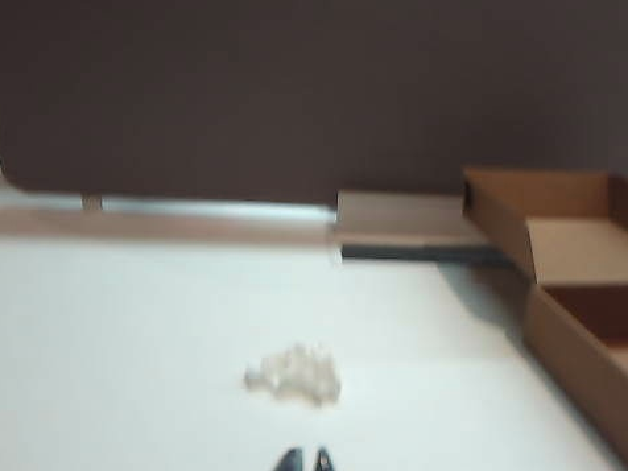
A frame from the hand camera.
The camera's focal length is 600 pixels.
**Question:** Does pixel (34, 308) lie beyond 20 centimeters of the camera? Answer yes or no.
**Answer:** Yes.

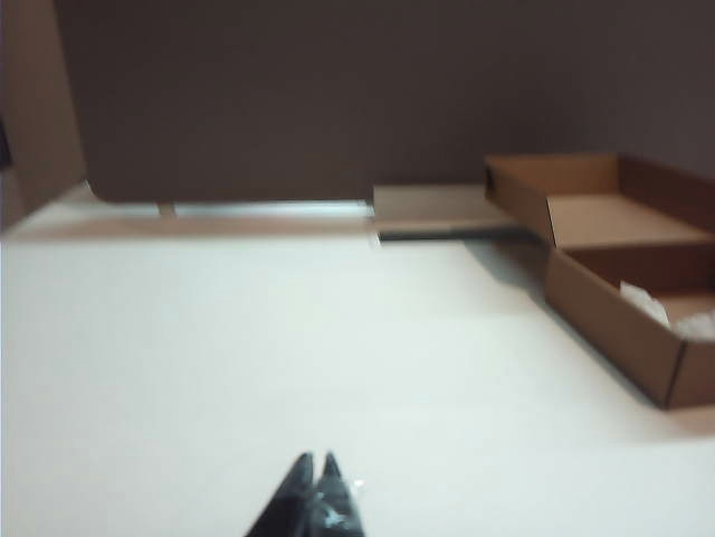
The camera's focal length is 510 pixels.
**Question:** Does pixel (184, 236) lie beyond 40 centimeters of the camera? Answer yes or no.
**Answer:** Yes.

